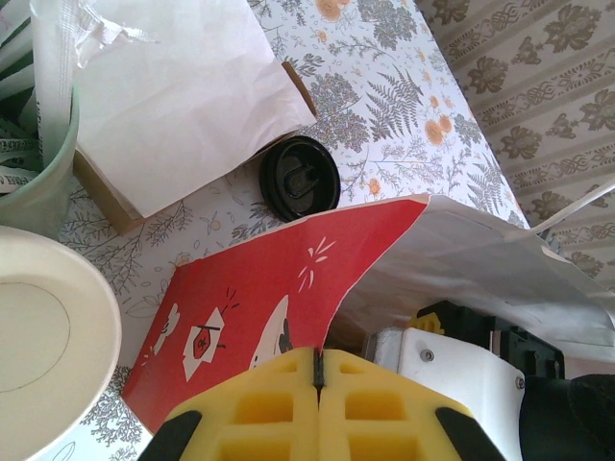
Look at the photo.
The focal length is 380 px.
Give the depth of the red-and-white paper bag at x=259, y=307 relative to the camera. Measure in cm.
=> about 14.7 centimetres
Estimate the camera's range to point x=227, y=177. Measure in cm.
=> about 36.8 centimetres
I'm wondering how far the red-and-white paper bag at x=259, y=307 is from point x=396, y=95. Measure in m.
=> about 0.482 metres
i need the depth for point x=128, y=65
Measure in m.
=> about 0.293 metres
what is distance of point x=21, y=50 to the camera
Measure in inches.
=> about 6.5 inches
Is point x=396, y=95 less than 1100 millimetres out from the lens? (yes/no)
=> yes
